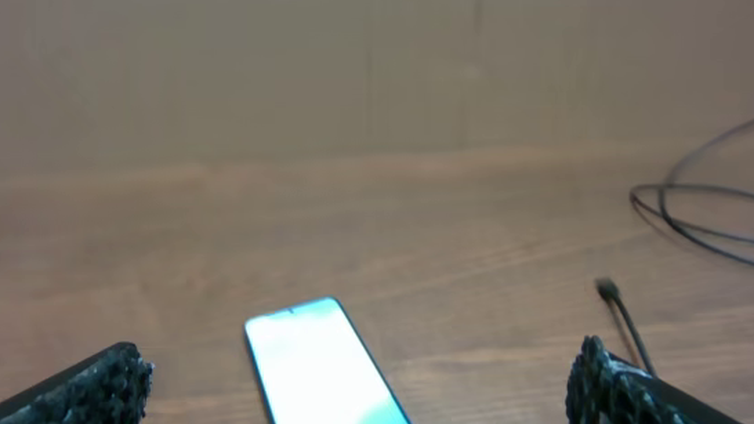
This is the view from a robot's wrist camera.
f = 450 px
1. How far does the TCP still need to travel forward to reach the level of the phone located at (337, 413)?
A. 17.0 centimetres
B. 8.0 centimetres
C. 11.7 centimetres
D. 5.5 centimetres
C
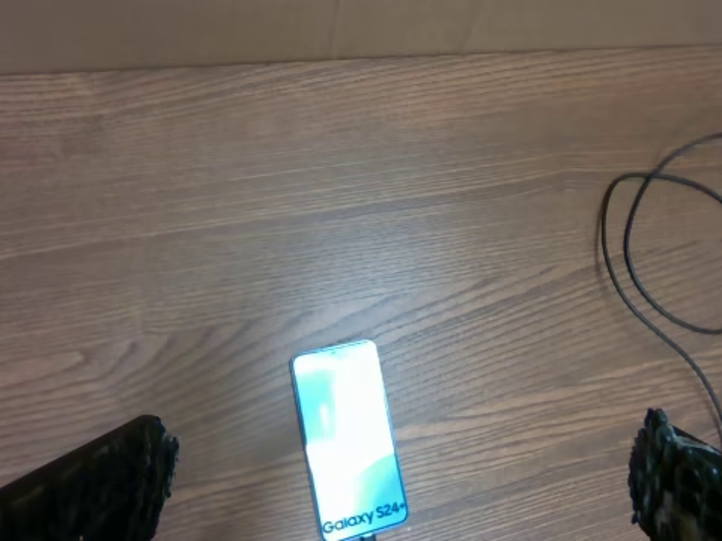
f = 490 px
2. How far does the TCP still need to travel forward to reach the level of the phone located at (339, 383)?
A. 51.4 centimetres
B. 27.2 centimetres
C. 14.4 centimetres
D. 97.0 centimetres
B
